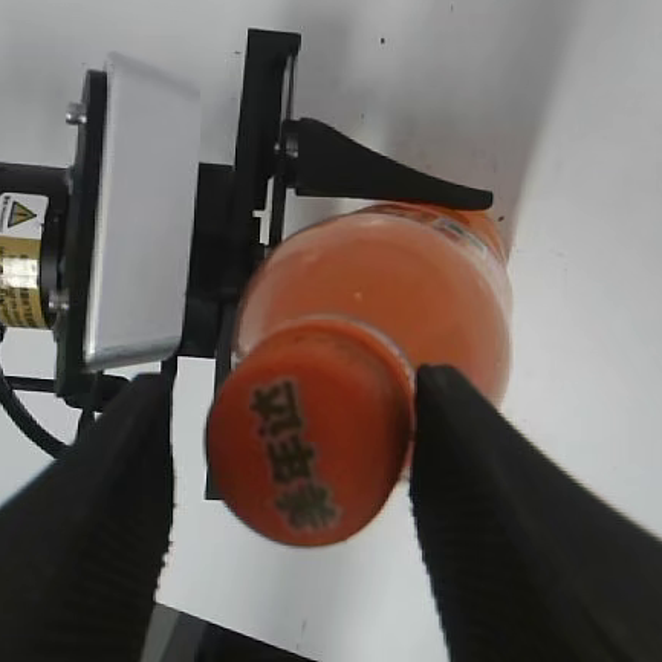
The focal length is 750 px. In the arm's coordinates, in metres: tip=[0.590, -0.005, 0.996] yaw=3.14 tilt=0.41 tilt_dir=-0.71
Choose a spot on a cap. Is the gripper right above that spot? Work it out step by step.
Cap: pixel (306, 448)
Spot straight below the gripper: (294, 426)
Error right in the image ≈ 0.007 m
Error up in the image ≈ 0.004 m
Image right, in the arm's axes = (cos(yaw), sin(yaw)) = (cos(3.14), sin(3.14)) = (-1.000, 0.002)
Image up, in the arm's axes = (-sin(yaw), cos(yaw)) = (-0.002, -1.000)
Move = error right × image right + error up × image up = 0.007 × (-1.000, 0.002) + 0.004 × (-0.002, -1.000) = (-0.007, -0.004) m
Target = tip + move = (0.590, -0.005) + (-0.007, -0.004) = (0.583, -0.009) m
Distance to move = √((-0.007)² + (-0.004)²) = 0.008 m
Lined up (within 0.02 m)? 0.008 < 0.02, so yes
